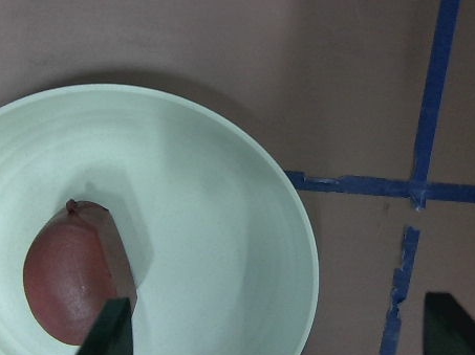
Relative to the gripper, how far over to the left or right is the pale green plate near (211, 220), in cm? From here, 2.6 cm to the left.
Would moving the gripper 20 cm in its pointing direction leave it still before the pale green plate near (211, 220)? nope
